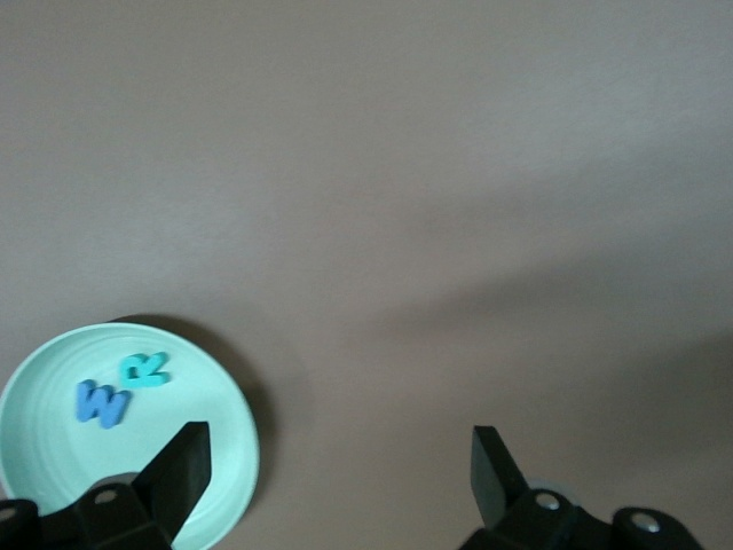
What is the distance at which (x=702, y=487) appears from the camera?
14.45 inches

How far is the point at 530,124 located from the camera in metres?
0.329

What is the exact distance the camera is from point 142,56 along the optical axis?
1.062ft

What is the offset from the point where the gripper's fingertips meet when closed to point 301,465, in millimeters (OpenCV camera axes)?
(-46, 91, 200)

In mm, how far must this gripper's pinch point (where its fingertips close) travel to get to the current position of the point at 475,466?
49

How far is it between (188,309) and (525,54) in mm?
319

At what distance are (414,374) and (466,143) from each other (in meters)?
0.182

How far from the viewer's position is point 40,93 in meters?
0.327

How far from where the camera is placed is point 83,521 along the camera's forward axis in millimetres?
96

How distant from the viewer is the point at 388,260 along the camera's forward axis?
34.2 cm

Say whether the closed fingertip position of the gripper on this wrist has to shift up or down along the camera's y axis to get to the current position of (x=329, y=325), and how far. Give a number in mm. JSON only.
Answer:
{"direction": "up", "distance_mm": 26}

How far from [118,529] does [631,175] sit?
37.3 centimetres

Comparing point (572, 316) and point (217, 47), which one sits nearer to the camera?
point (217, 47)

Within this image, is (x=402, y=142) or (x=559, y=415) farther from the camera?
(x=559, y=415)

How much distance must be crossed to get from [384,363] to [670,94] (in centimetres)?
29.5

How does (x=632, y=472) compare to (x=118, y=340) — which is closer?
(x=118, y=340)

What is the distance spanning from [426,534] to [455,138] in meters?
0.324

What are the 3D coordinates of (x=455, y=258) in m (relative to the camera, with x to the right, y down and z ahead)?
(0.066, -0.016, 0.342)

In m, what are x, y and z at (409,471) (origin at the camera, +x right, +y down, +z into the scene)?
(0.032, 0.158, 0.365)

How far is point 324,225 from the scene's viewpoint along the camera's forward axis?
33.9cm

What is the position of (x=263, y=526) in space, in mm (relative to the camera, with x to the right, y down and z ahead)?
(-89, 208, 371)

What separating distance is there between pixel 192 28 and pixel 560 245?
0.318 metres

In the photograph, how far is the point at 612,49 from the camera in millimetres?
322

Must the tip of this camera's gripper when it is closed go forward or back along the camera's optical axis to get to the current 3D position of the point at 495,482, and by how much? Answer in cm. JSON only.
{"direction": "back", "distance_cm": 4.4}

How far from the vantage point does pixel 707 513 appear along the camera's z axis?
1.213ft
